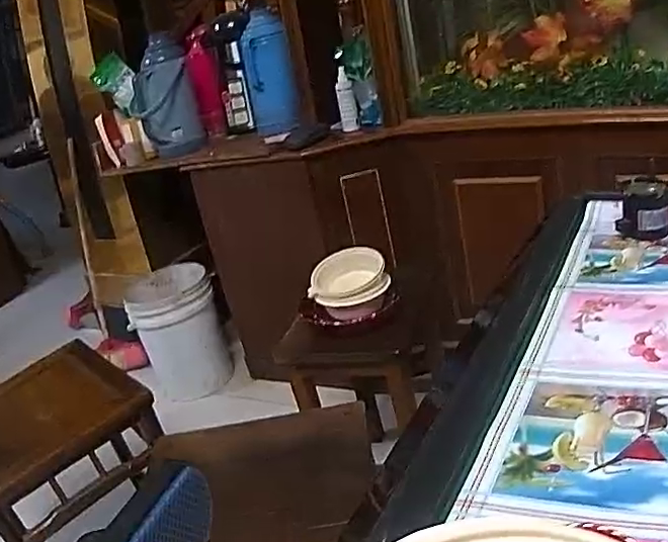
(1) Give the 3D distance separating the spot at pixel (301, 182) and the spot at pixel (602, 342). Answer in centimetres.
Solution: 115.7 cm
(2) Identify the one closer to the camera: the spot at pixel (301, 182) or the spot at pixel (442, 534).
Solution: the spot at pixel (442, 534)
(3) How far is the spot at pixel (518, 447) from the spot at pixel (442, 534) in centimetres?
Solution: 19.3 cm
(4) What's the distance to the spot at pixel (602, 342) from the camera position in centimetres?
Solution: 48.2 cm
